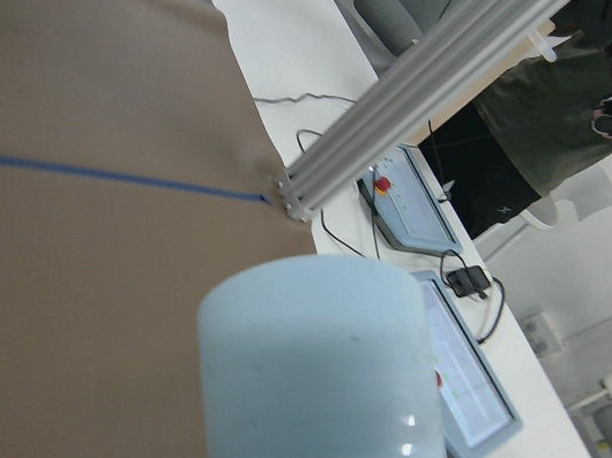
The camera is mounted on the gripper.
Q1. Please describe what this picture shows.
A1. A pale blue rounded object appears in the foreground above a brown-covered surface with a blue line, beside a metal profile, cables and two tablet-like devices on a white table.

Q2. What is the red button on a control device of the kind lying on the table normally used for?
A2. It is normally used to stop a machine quickly in an emergency.

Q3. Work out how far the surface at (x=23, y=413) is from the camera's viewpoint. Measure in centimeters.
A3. 33.0

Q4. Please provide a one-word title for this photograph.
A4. Workspace

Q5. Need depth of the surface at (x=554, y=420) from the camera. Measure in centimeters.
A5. 94.0

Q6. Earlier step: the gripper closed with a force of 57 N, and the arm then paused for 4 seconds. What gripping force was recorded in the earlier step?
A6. 57 N

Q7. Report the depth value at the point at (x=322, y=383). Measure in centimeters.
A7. 13.3

